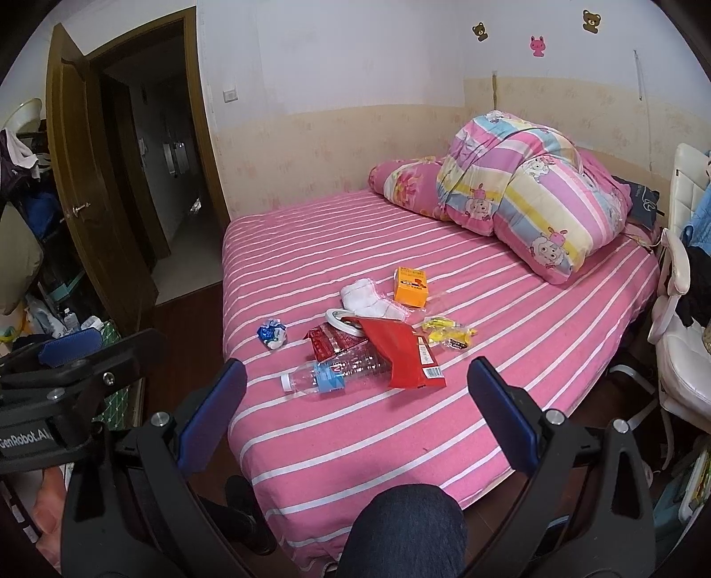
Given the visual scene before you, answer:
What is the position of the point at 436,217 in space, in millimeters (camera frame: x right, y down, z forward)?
(319, -276, 1049)

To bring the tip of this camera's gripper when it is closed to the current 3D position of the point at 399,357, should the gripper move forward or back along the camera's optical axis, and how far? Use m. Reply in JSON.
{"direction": "forward", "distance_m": 0.283}

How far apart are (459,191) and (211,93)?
61.10 inches

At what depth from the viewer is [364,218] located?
1.168 metres

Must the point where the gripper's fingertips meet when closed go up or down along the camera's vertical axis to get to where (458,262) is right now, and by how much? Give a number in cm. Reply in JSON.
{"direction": "up", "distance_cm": 10.5}

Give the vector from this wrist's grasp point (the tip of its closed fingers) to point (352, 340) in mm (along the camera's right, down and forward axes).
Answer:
(-9, 55, 325)

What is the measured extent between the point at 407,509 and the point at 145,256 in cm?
315.6

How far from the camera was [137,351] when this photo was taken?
8.3 centimetres

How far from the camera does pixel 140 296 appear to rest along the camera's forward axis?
1.424m

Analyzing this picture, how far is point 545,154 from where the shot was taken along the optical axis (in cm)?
63.2

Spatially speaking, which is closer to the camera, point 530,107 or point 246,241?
point 246,241

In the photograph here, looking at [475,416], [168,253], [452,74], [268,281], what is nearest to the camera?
[475,416]

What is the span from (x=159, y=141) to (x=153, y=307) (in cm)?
264.9

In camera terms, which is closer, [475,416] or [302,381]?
[475,416]

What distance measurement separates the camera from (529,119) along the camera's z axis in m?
1.423

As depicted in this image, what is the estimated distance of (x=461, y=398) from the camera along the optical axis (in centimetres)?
41.6

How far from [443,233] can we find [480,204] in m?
0.211

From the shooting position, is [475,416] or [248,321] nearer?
[475,416]

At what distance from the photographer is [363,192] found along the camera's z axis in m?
1.559

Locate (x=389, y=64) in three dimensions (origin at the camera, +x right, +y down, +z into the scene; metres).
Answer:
(0.234, -1.624, 1.521)

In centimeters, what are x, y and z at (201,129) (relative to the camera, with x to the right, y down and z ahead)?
(-95.9, -96.3, 128.2)

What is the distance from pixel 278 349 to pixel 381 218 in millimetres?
786

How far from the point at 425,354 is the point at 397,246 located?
0.502 m

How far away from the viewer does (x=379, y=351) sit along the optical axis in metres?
0.410

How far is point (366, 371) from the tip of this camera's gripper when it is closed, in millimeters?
340

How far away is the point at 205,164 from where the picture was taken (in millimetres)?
1407

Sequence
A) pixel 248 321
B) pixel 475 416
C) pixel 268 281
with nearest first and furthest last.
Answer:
1. pixel 475 416
2. pixel 248 321
3. pixel 268 281
